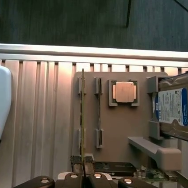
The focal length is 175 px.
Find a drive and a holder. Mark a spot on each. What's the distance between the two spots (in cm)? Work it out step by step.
Drive: at (177, 107), depth ≈ 28.2 cm
Holder: at (123, 131), depth ≈ 37.3 cm
Gap across the image ≈ 8.7 cm
Depth gap = 37.3 - 28.2 = 9.1 cm
Distance = √(gap across the image² + depth gap²) = √(8.7² + 9.1²) = 12.6 cm
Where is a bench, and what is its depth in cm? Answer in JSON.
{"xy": [34, 118], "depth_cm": 38.2}
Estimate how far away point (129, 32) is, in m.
1.267
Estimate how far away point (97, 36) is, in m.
1.256
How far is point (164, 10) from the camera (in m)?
1.294
